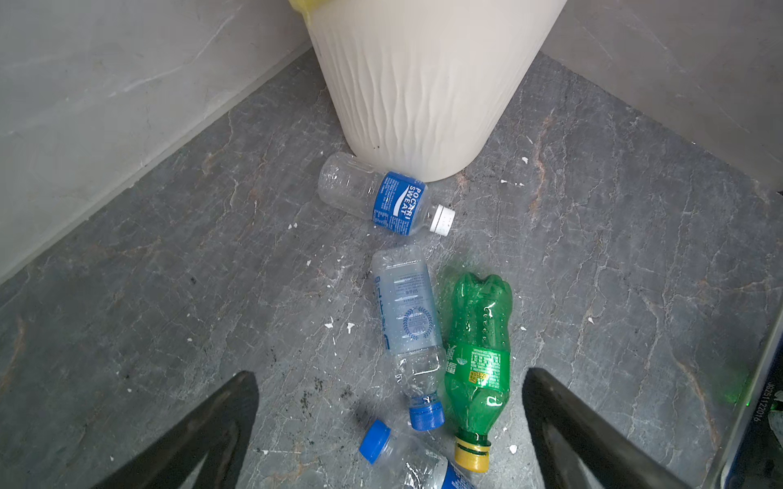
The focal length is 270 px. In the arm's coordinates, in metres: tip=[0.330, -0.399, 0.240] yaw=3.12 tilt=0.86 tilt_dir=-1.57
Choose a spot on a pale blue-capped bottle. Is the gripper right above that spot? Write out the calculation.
Pale blue-capped bottle: pixel (407, 317)
Where the gripper would land: (394, 366)
Offset right in the image ≈ 0.013 m
Offset up in the image ≈ 0.041 m
Image right, in the arm's axes = (cos(yaw), sin(yaw)) = (cos(3.12), sin(3.12)) = (-1.000, 0.022)
Image up, in the arm's axes = (-sin(yaw), cos(yaw)) = (-0.022, -1.000)
Move = offset right × image right + offset up × image up = 0.013 × (-1.000, 0.022) + 0.041 × (-0.022, -1.000) = (-0.014, -0.041) m
Target = tip + move = (0.330, -0.399) + (-0.014, -0.041) = (0.316, -0.440) m
Distance to move = √((-0.014)² + (-0.041)²) = 0.043 m
Lined up (within 0.02 m)? 0.043 ≥ 0.02, so no
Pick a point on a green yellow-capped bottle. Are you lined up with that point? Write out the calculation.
Green yellow-capped bottle: pixel (478, 346)
Where the gripper would land: (394, 366)
Offset right in the image ≈ 0.079 m
Offset up in the image ≈ 0.016 m
Image right, in the arm's axes = (cos(yaw), sin(yaw)) = (cos(3.12), sin(3.12)) = (-1.000, 0.022)
Image up, in the arm's axes = (-sin(yaw), cos(yaw)) = (-0.022, -1.000)
Move = offset right × image right + offset up × image up = 0.079 × (-1.000, 0.022) + 0.016 × (-0.022, -1.000) = (-0.079, -0.014) m
Target = tip + move = (0.330, -0.399) + (-0.079, -0.014) = (0.251, -0.413) m
Distance to move = √((-0.079)² + (-0.014)²) = 0.080 m
Lined up (within 0.02 m)? 0.080 ≥ 0.02, so no
